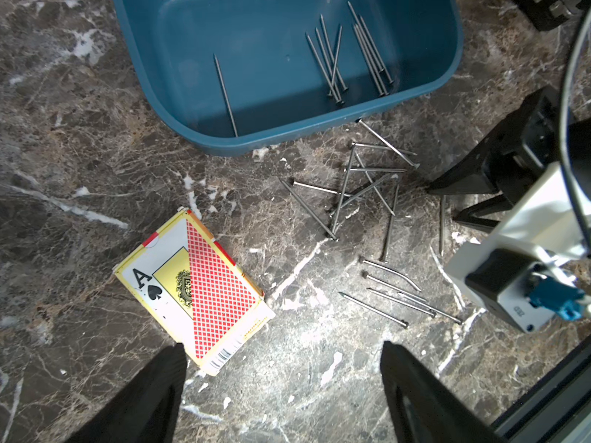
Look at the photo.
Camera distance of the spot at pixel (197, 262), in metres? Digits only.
0.187
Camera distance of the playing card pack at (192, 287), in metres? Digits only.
0.186
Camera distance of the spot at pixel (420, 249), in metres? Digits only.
0.258
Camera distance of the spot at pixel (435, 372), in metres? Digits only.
0.256
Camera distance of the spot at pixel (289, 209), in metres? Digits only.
0.226
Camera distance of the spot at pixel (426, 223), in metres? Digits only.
0.262
